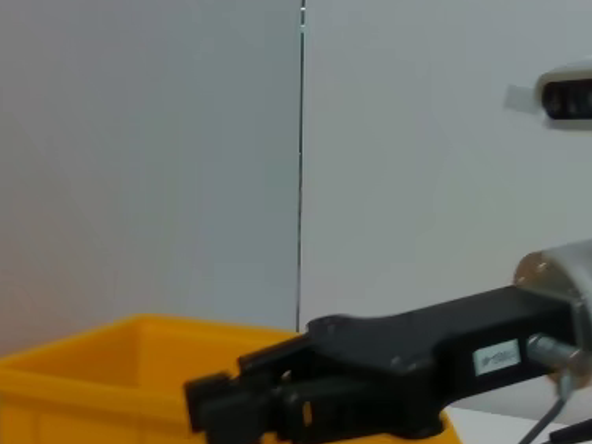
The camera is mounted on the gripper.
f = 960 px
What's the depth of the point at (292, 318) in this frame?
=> The z-distance from the camera to the point at (292, 318) is 87.6 cm.
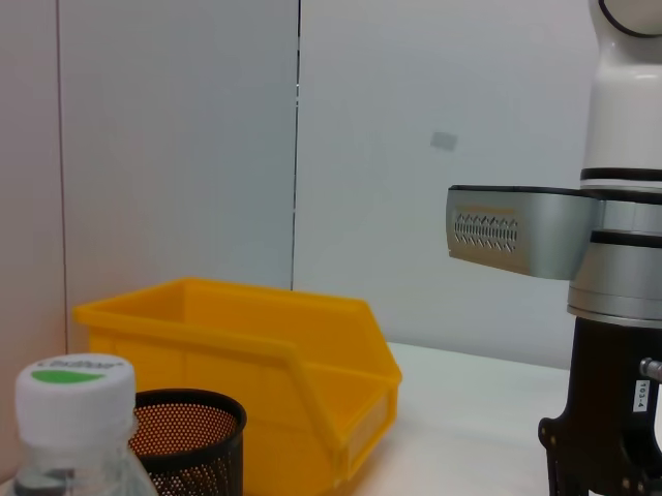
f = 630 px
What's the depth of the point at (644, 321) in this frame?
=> The z-distance from the camera to the point at (644, 321) is 29.3 cm.
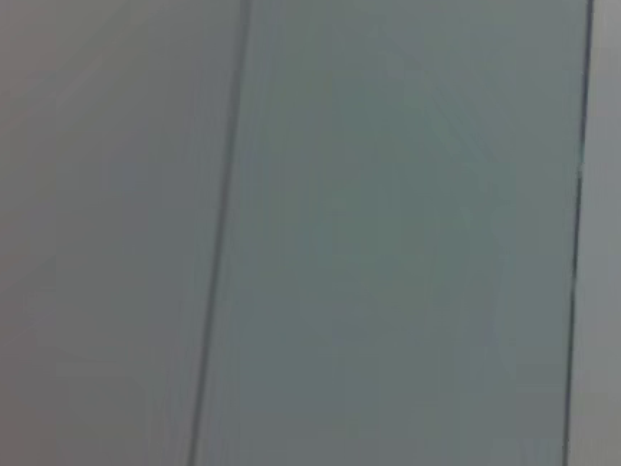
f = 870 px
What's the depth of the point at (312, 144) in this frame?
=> The z-distance from the camera to the point at (312, 144) is 46.3 cm.
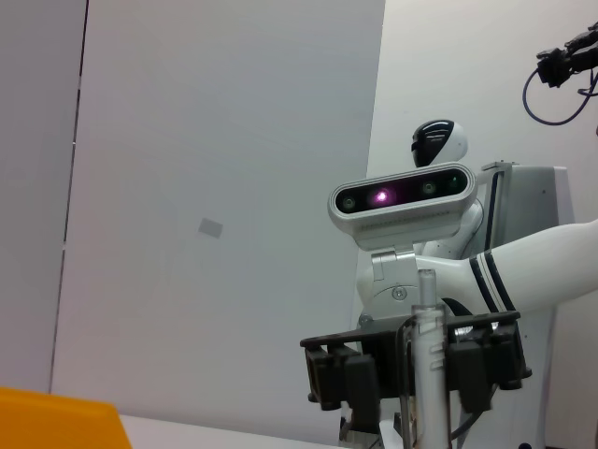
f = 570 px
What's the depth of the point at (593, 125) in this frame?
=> The z-distance from the camera to the point at (593, 125) is 243.1 cm.
